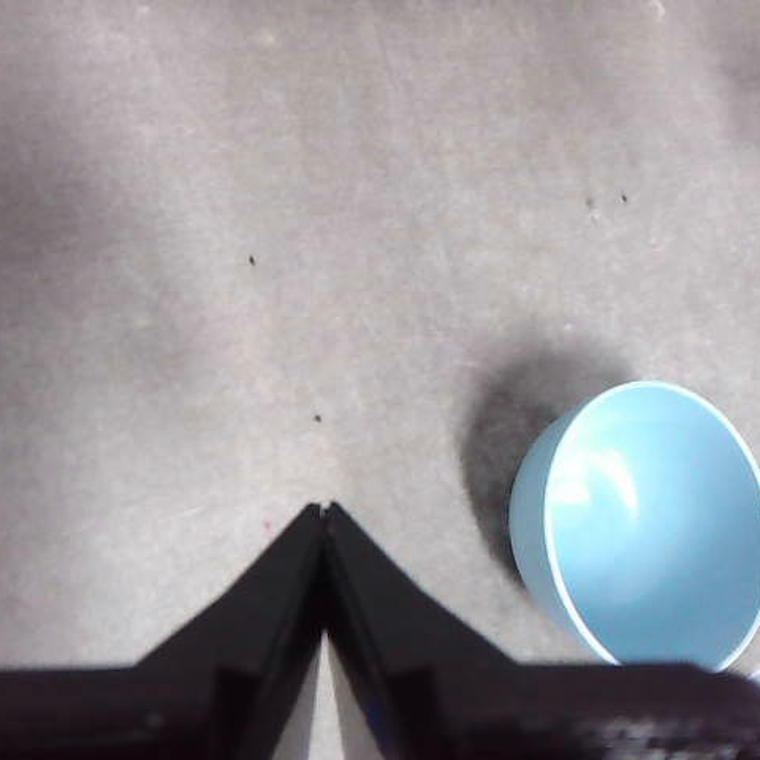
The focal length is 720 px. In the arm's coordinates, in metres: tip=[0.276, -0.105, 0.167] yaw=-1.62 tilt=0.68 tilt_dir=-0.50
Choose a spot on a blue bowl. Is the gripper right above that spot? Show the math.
Blue bowl: at (643, 534)
Spot straight below the gripper: (185, 545)
Error right in the image ~ 0.220 m
Error up in the image ~ 0.006 m
Image right, in the arm's axes = (cos(yaw), sin(yaw)) = (cos(-1.62), sin(-1.62)) = (-0.049, -0.999)
Image up, in the arm's axes = (-sin(yaw), cos(yaw)) = (0.999, -0.049)
Move = error right * image right + error up * image up = 0.220 * (-0.049, -0.999) + 0.006 * (0.999, -0.049) = (-0.005, -0.220) m
New position = tip + move = (0.276, -0.105) + (-0.005, -0.220) = (0.271, -0.325) m
Distance to move = sqrt((-0.005)**2 + (-0.220)**2) = 0.220 m
Lined up (within 0.02 m)? 0.220 >= 0.02, so no
